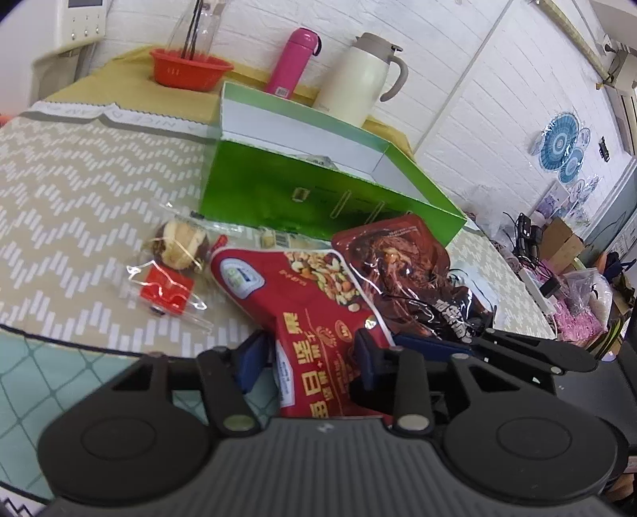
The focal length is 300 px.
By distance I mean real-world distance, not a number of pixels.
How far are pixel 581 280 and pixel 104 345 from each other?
1.55m

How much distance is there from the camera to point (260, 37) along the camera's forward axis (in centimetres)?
52.1

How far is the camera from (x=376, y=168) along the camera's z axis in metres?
0.47

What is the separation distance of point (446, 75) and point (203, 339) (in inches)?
35.50

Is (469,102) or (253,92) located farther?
(469,102)

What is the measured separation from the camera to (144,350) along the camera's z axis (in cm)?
12.5

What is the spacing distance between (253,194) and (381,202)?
0.365 ft

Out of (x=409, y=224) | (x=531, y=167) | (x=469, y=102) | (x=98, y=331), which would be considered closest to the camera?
(x=98, y=331)

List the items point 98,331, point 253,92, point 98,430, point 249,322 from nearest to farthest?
point 98,430 < point 98,331 < point 249,322 < point 253,92

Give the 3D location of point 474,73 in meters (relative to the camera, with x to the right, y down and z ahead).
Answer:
(0.447, -0.585, 0.686)

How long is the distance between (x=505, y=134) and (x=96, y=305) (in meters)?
1.19

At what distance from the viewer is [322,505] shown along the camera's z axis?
0.04 m

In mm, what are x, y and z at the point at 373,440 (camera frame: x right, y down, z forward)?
(9, 37, 54)

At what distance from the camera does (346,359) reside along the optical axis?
137 mm

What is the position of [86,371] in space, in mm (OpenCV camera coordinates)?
(-116, 51, 99)

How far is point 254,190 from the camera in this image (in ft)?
0.69

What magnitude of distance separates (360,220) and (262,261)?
133 millimetres

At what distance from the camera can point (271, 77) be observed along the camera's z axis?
21.95 inches

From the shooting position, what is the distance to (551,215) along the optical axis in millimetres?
1291

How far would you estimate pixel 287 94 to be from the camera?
578 mm

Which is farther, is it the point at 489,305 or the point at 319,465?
the point at 489,305

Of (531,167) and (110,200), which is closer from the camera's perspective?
(110,200)

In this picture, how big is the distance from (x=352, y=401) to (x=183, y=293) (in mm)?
105
